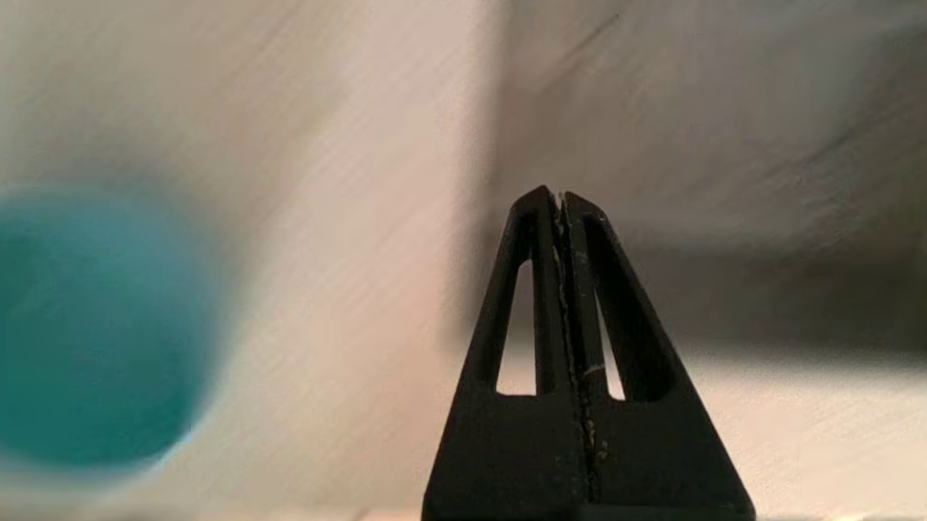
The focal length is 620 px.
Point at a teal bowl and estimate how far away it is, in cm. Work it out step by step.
Position in the image: (49, 332)
Endpoints: (52, 196), (52, 465)
Apparent size = 465 − 196 = 269 px
Actual size ≈ 12.1 cm
Depth = focal length × actual size / apparent size = 620 × 12.1 / 269 = 27.9 cm
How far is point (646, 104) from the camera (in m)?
0.331
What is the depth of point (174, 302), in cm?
28.0
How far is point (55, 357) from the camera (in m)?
0.274
